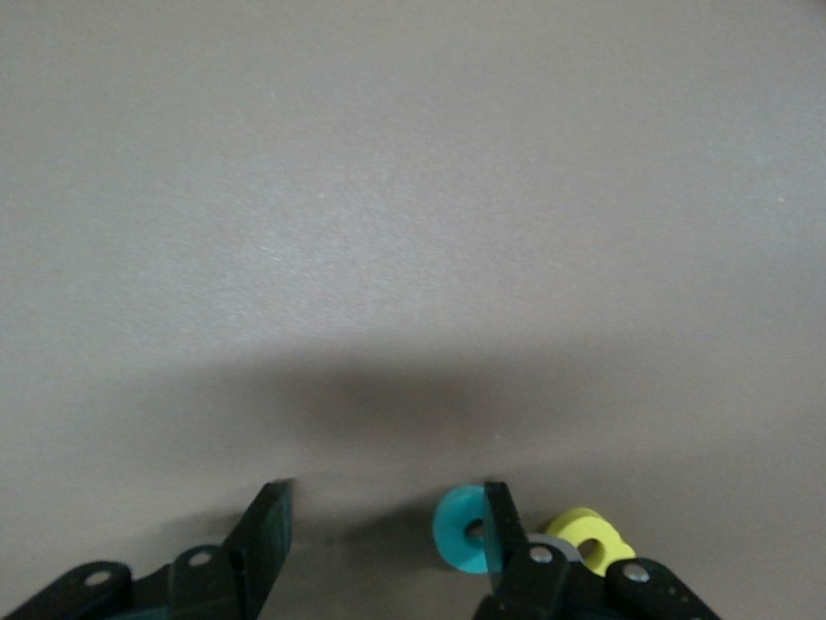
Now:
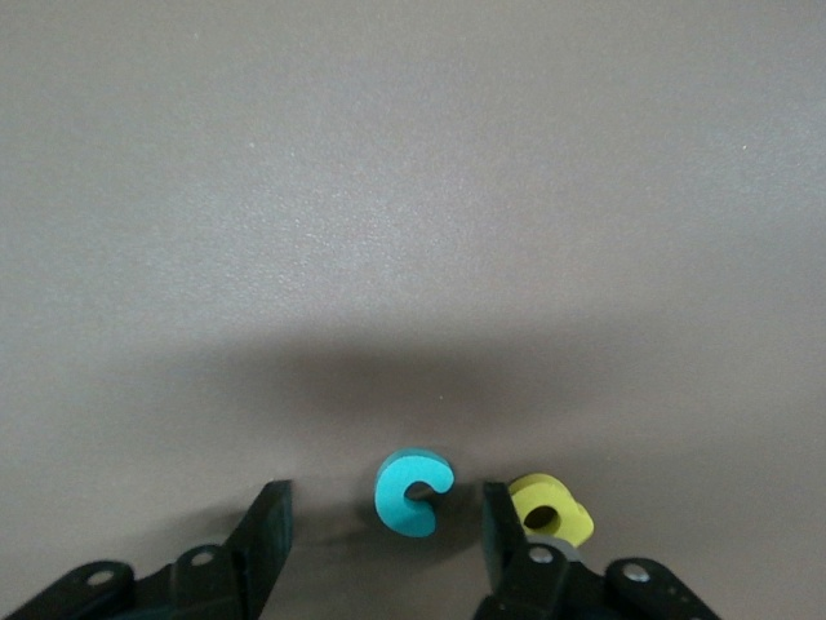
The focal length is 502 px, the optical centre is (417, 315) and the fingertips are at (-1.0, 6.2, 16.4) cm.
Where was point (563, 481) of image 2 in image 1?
[603, 514]
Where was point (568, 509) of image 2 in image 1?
[612, 541]
